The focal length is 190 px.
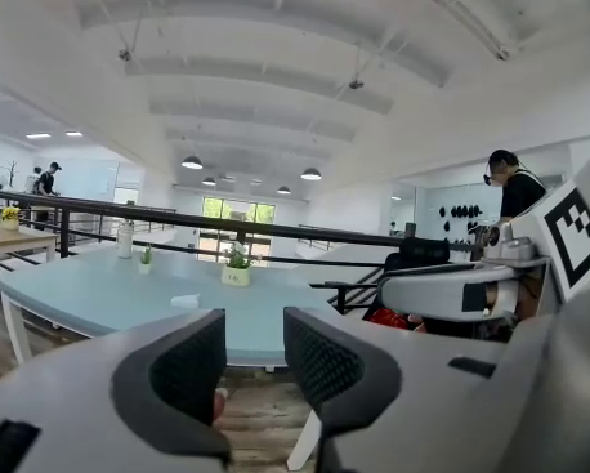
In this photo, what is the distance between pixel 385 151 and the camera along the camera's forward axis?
398.6 centimetres

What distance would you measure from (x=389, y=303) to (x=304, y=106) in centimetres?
465.2

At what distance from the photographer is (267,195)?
7.195 metres

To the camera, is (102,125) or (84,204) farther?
(102,125)

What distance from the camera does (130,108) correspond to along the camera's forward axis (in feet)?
8.706

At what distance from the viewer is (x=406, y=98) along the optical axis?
10.578 ft

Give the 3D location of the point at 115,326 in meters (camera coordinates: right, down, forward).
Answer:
(-0.404, 0.228, 0.319)

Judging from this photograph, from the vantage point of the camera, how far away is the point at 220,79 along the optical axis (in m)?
2.740

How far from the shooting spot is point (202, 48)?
2.078m

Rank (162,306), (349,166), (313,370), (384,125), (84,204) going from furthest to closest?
(349,166), (384,125), (84,204), (162,306), (313,370)

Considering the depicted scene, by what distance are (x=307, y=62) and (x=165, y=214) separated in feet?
11.021

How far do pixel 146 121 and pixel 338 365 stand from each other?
5545 millimetres

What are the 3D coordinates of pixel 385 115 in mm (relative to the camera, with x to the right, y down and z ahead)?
(2096, -2573, 3751)

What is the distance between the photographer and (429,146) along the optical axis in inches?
119.38

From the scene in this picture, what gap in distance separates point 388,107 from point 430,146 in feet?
4.540

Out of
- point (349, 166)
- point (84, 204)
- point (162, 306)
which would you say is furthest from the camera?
point (349, 166)

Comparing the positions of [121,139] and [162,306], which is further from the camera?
[121,139]

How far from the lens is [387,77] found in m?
2.681

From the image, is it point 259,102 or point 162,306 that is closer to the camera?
point 162,306

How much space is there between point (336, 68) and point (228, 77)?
1941mm

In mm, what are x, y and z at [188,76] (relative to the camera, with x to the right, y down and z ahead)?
(-1915, -3083, 2640)

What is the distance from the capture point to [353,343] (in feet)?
0.244

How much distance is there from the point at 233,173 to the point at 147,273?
21.117 ft
